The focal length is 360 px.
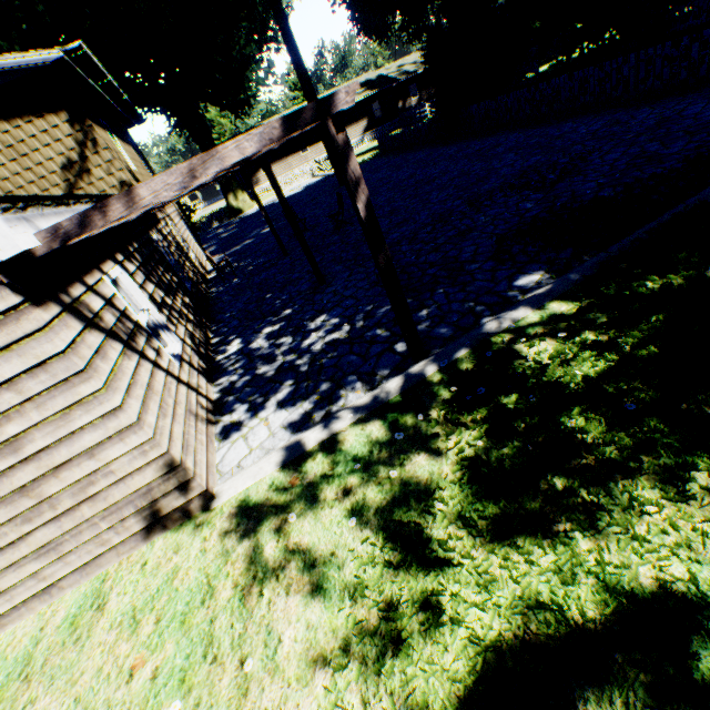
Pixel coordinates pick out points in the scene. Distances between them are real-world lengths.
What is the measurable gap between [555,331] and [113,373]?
5.02 m

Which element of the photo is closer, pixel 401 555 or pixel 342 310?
pixel 401 555

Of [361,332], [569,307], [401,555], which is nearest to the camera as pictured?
[401,555]

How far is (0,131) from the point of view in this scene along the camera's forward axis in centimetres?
934

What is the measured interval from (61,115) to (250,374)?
31.5 feet

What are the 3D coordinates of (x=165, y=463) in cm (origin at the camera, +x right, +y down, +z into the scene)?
(-206, 118, 386)

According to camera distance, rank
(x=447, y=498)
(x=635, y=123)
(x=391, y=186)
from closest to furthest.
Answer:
(x=447, y=498)
(x=635, y=123)
(x=391, y=186)

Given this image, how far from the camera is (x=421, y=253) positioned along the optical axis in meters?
8.09

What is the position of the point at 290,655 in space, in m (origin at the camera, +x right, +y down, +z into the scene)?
(-0.49, 2.26, 2.68)

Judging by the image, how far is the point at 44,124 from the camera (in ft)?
31.5

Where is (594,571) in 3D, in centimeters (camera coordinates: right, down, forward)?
(156, 142, 232)

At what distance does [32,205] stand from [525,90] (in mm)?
17578

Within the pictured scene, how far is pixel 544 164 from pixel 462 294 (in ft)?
21.9

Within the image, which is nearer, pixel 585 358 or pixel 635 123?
pixel 585 358

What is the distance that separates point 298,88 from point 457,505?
68.7 metres

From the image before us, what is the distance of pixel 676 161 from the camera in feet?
22.2

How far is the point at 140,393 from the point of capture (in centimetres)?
395

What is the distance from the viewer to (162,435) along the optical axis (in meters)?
3.90

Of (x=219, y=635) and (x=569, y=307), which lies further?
(x=569, y=307)

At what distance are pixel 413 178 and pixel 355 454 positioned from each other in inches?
576

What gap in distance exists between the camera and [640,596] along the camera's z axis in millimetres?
2189

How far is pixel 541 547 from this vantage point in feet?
8.42

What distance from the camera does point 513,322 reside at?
4805 millimetres
